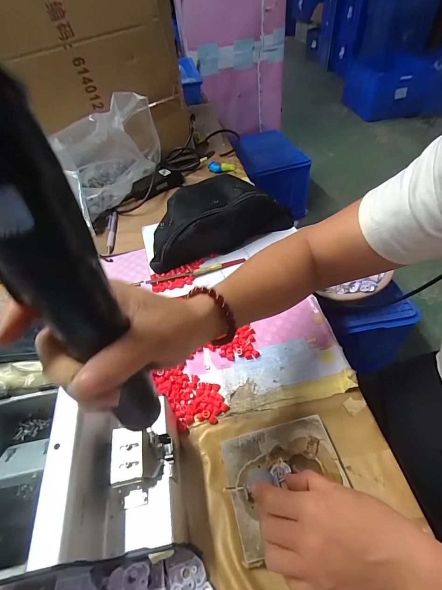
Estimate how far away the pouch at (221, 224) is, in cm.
55.2
